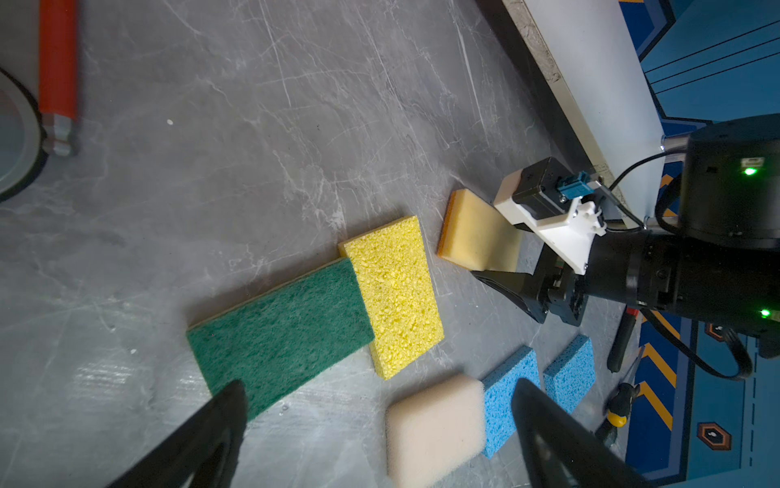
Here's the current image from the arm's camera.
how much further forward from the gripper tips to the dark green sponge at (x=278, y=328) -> Approx. 7.8 centimeters.
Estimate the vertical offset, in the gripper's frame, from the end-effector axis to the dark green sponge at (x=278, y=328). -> Down by 4.6 centimeters.
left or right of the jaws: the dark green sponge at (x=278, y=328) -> Left.
